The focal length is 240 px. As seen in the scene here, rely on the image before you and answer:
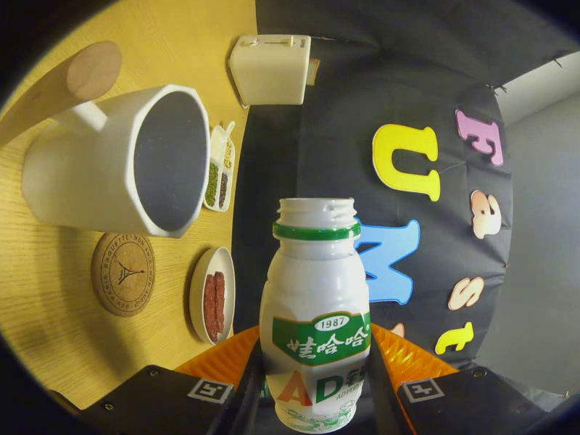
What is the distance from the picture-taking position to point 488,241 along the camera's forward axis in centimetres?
74.0

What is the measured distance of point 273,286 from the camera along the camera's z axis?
0.100 meters

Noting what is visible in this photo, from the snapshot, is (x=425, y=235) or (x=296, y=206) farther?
(x=425, y=235)

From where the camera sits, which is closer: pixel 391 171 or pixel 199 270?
pixel 199 270

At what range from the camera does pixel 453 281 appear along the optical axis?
0.731 m

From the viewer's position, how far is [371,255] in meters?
0.739

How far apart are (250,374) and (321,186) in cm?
70.9

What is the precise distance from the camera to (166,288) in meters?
0.241

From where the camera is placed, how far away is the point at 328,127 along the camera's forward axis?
0.762 meters

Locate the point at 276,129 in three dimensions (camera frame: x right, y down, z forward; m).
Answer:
(-0.053, -0.344, 0.761)

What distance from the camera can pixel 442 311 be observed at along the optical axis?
72.6cm

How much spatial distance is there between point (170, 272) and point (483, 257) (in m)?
1.065

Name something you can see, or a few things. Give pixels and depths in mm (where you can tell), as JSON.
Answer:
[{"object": "wooden cylinder", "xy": [67, 86]}, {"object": "white plastic bottle", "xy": [317, 311], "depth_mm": 88}, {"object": "round brown cork coaster", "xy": [122, 272], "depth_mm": 161}, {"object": "white cup", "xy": [122, 160]}, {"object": "wooden table", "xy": [38, 311]}, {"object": "cream box", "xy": [270, 69], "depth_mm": 401}]

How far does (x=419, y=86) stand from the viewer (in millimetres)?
769

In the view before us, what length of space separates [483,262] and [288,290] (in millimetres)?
1040

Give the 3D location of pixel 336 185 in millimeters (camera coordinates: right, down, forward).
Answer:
(149, -119, 754)

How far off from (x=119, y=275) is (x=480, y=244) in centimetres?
108.9

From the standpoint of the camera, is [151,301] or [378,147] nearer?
[151,301]
